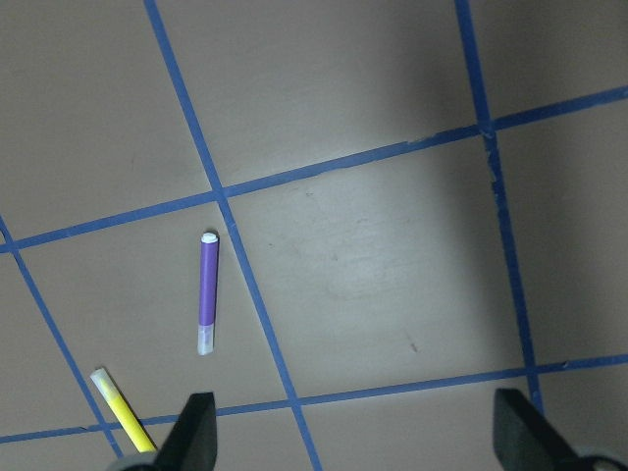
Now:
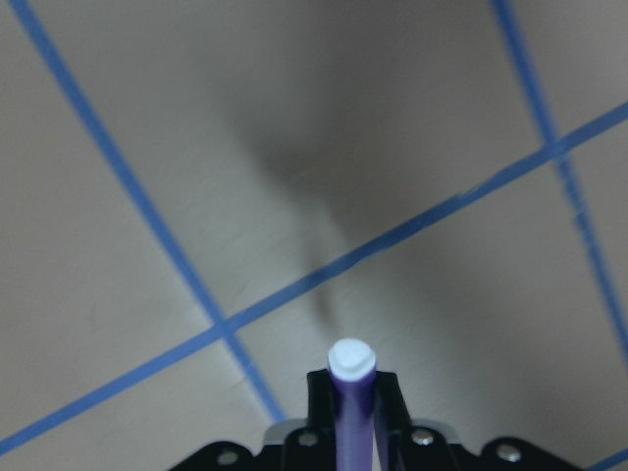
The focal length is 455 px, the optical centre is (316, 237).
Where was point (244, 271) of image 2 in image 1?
[243, 156]
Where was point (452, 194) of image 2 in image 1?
[403, 140]
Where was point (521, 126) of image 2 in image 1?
[465, 102]
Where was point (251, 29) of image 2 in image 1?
out of view
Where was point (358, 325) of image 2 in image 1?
[313, 219]
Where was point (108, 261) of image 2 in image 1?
[153, 123]
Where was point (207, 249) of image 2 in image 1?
[221, 133]
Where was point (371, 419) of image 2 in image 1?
on the gripper
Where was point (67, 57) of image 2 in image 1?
out of view
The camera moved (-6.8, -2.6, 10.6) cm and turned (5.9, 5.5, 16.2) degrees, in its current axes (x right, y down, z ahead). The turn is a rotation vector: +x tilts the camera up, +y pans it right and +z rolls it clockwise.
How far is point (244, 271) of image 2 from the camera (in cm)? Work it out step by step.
In image 1: (243, 156)
Lens distortion: small
Corrected for the turn = (243, 156) rotated by (-5.9, -5.5, -16.2) degrees = (185, 232)
Parallax in x = 185 - 244 = -59 px
Pixels from centre = 185 - 316 = -131 px
Depth = (focal length * move right - pixels from centre * move ahead) / parallax = (455 * (-6.8) - (-131) * 10.6) / (-59) = (-3094 - (-1388.6)) / (-59) = -1705.4 / (-59) = 28.9 cm
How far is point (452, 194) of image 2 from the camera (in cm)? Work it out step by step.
In image 1: (403, 140)
Lens distortion: small
Corrected for the turn = (403, 140) rotated by (-5.9, -5.5, -16.2) degrees = (335, 175)
Parallax in x = 335 - 452 = -117 px
Pixels from centre = 335 - 316 = 19 px
Depth = (focal length * move right - pixels from centre * move ahead) / parallax = (455 * (-6.8) - 19 * 10.6) / (-117) = (-3094 - 201.4) / (-117) = -3295.4 / (-117) = 28.2 cm
